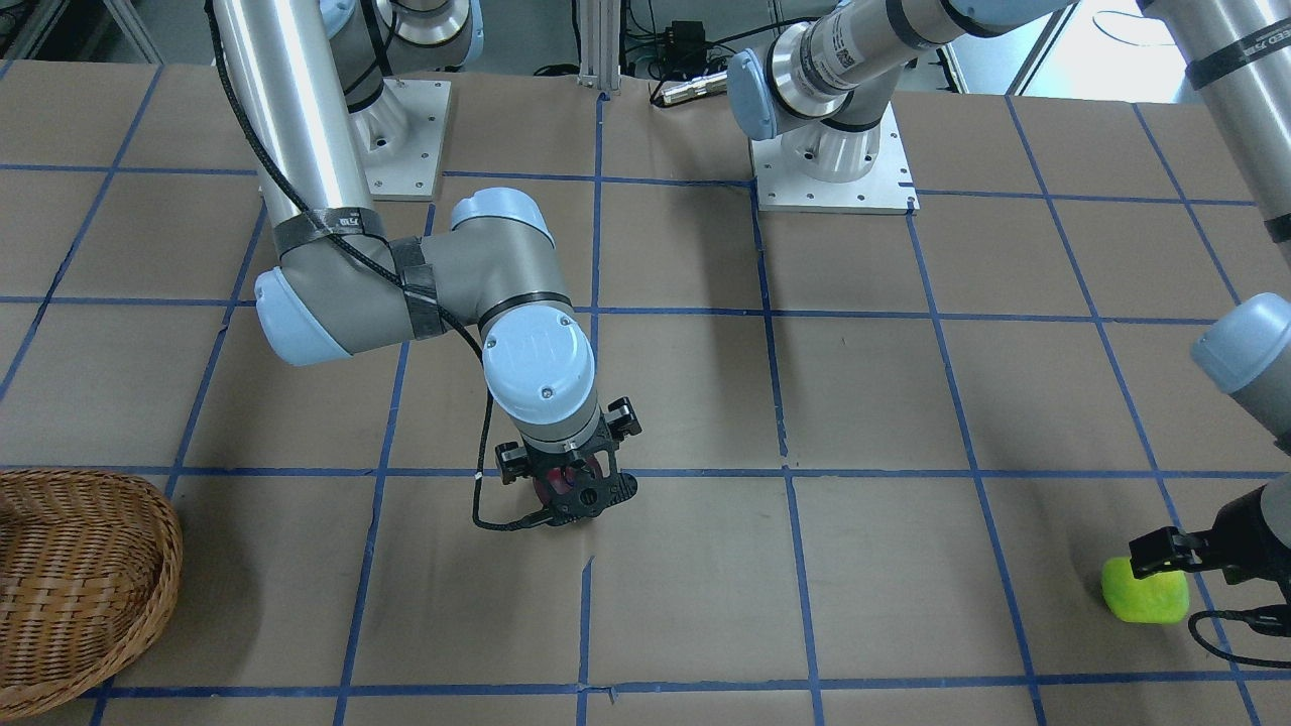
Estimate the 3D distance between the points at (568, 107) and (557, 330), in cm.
78.7
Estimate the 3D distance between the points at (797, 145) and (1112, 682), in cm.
80.9
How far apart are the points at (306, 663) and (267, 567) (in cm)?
11.7
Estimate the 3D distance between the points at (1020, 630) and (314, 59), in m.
0.883
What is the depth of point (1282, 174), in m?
0.569
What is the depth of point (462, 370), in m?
0.913
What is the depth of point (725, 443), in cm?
87.9
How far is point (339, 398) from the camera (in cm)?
88.8
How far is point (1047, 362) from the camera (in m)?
0.956
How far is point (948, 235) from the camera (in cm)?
107.2
